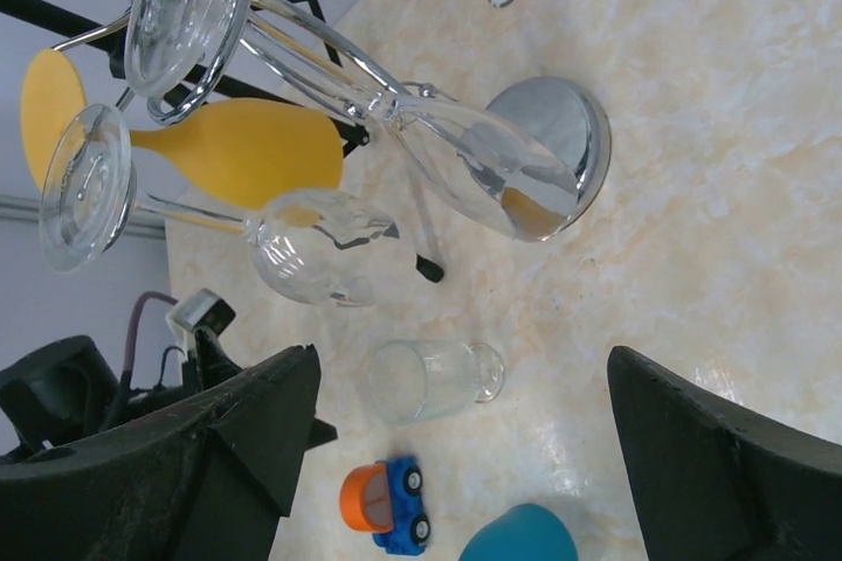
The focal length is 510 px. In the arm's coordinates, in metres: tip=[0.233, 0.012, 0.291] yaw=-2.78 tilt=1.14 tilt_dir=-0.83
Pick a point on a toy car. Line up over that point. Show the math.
Toy car: pixel (380, 503)
Going straight down, the gripper lands at: (704, 353)
Gap right in the image ≈ -0.294 m
Gap up in the image ≈ -0.147 m
Image right, in the arm's axes = (cos(yaw), sin(yaw)) = (cos(-2.78), sin(-2.78)) = (-0.935, -0.354)
Image up, in the arm's axes = (-sin(yaw), cos(yaw)) = (0.354, -0.935)
Move = gap right × image right + gap up × image up = -0.294 × (-0.935, -0.354) + (-0.147) × (0.354, -0.935) = (0.223, 0.242) m
Target = tip + move = (0.233, 0.012) + (0.223, 0.242) = (0.456, 0.254) m
Length of the move = √(0.223² + 0.242²) = 0.329 m
Already lined up (within 0.02 m)? 0.329 ≥ 0.02, so no
